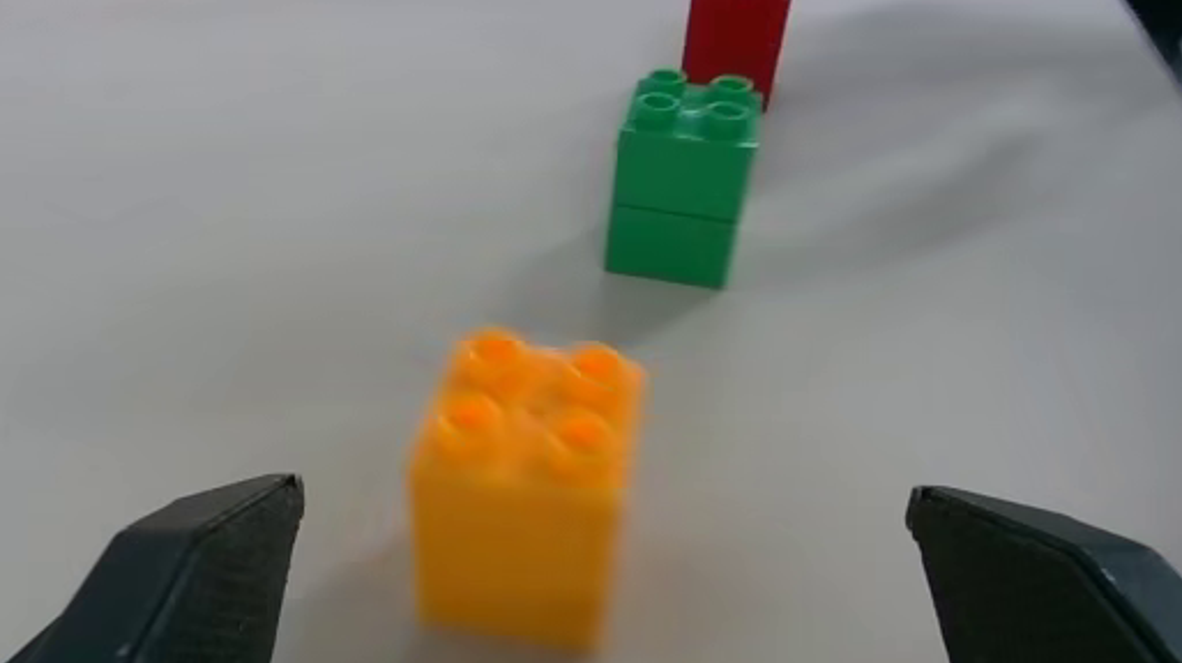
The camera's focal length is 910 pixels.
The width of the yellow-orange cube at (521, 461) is 3.1 centimeters.
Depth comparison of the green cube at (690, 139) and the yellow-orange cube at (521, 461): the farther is the green cube.
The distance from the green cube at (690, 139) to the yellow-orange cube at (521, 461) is 10.9 centimeters.
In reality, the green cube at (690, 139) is 3.1 centimeters wide.
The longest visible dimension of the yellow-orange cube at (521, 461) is 4.8 centimeters.
